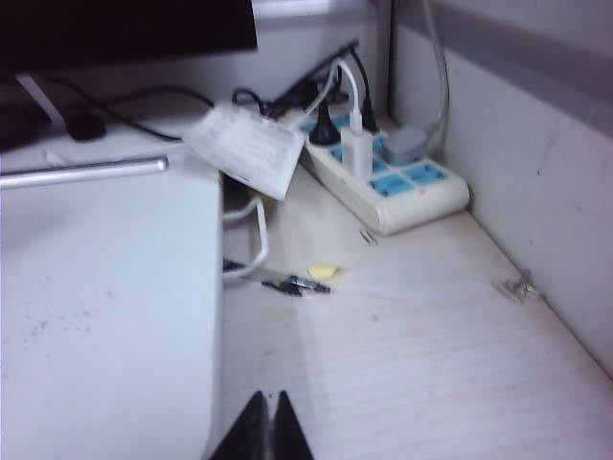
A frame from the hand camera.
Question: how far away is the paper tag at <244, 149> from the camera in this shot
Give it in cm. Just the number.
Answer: 42.2

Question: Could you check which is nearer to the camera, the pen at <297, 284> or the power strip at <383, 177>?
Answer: pen

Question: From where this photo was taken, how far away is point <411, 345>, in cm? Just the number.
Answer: 29.0

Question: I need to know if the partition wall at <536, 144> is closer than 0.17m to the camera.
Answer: No

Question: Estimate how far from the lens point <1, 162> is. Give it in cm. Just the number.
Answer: 44.0

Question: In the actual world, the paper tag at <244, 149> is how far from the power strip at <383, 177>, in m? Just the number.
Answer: 0.137

